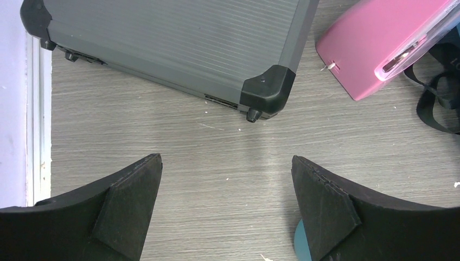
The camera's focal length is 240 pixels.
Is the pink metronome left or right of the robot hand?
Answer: Right
